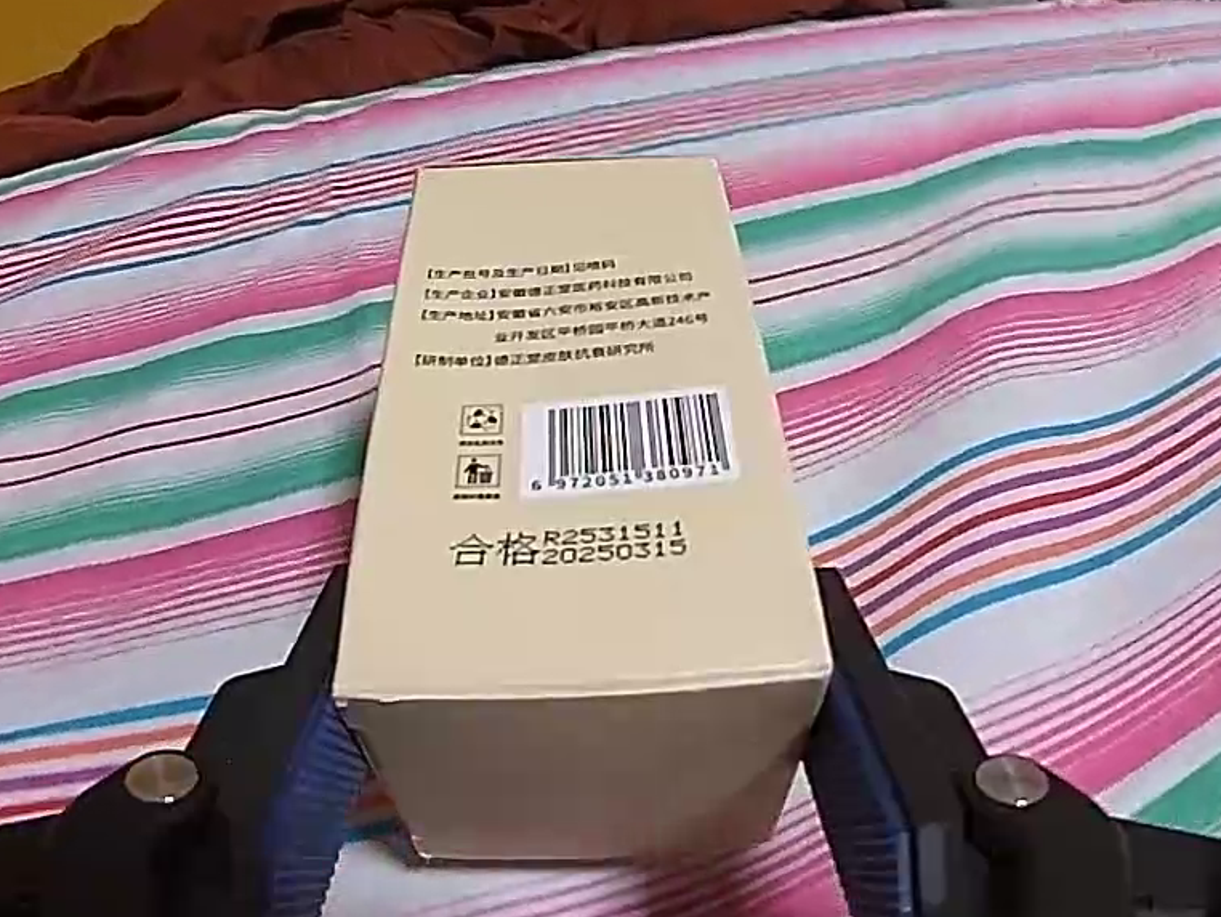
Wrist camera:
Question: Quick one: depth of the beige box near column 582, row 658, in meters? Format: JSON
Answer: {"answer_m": 0.093}

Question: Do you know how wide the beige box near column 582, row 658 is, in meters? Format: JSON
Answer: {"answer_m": 0.048}

